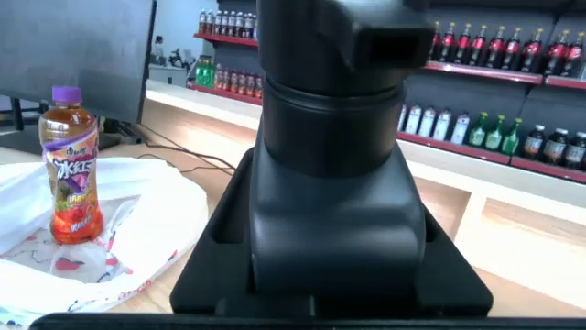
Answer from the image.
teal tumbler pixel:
not in frame
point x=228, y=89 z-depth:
219.8 cm
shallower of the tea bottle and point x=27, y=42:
the tea bottle
